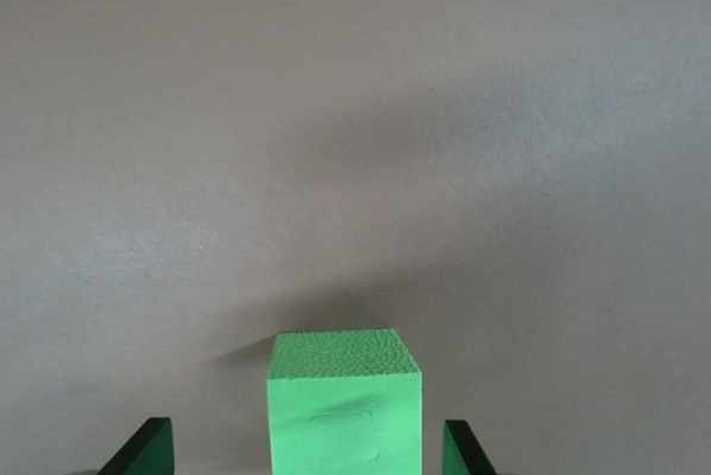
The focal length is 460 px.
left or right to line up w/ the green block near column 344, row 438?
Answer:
I'd say right.
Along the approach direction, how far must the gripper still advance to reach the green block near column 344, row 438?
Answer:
I'd say 0.6 in.
